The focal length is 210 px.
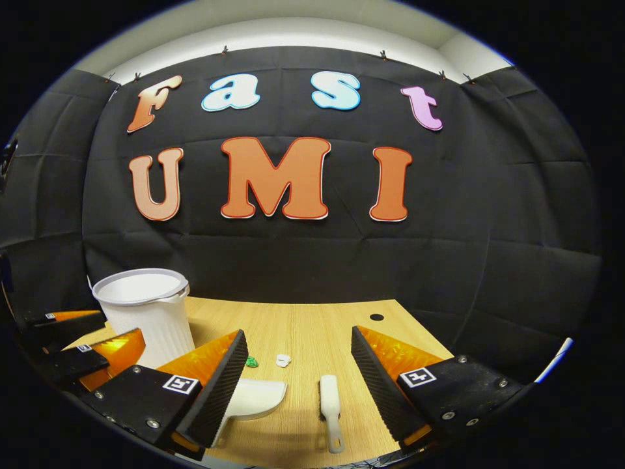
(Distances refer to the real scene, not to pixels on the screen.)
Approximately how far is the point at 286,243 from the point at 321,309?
317mm

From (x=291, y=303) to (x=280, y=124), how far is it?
0.756 m

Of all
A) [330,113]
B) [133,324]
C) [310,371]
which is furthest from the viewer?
[330,113]

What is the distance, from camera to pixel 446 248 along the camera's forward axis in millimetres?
773

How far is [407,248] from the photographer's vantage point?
77.3cm

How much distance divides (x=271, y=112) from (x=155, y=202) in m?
0.574

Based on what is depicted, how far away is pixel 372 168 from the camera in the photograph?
694 millimetres

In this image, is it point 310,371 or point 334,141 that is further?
point 334,141

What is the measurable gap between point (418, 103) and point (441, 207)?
0.536 meters

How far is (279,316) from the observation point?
0.668 meters

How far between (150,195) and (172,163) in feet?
0.559

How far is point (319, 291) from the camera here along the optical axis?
774mm

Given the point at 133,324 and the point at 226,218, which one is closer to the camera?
the point at 133,324

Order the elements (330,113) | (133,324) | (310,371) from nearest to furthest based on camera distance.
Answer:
(133,324), (310,371), (330,113)

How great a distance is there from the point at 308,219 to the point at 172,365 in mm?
653

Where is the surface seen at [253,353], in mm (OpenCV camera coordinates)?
(-148, 358, 454)

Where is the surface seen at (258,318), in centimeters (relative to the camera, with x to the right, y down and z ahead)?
(-18.1, 32.8, 64.4)

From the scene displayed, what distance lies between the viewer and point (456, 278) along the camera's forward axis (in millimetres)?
772

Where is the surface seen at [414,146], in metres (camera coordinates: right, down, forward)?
(0.417, -0.398, 0.697)

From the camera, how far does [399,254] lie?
0.775 meters

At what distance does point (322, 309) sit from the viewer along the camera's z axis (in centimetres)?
75.1

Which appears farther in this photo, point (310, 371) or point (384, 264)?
point (384, 264)

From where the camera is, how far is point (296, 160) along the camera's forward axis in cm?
64.9
